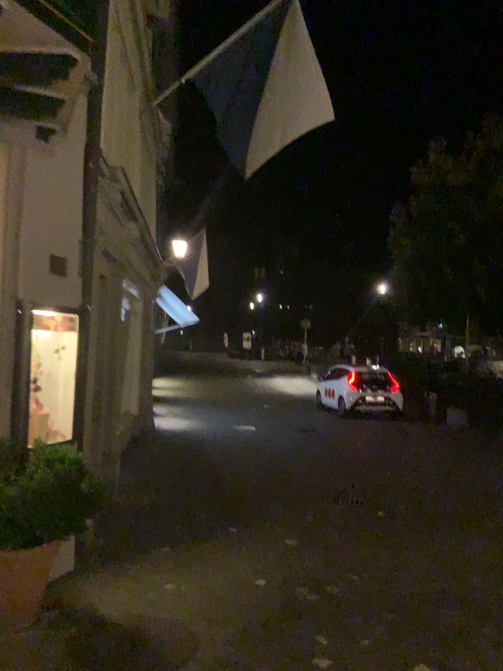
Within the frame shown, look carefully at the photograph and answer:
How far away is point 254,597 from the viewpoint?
384 centimetres

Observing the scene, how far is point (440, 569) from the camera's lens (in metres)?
4.46

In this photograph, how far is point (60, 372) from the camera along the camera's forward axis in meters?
4.15

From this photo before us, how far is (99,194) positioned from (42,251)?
2.90 feet

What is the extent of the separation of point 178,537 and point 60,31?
3.96m

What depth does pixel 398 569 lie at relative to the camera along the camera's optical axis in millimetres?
4441

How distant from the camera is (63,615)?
3.40m

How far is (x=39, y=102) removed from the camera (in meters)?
3.27

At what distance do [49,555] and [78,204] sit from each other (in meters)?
2.39

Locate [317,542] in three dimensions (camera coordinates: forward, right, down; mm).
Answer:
(4953, 586, 1887)

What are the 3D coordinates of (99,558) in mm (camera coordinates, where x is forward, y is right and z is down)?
(4445, -1193, 1818)

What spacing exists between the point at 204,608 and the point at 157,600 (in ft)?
1.08

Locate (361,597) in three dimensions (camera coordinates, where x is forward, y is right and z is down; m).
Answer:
(3.91, 0.77, 1.87)

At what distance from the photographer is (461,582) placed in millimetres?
4219

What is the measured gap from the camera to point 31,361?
3828 millimetres

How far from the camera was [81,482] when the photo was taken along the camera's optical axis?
324 centimetres
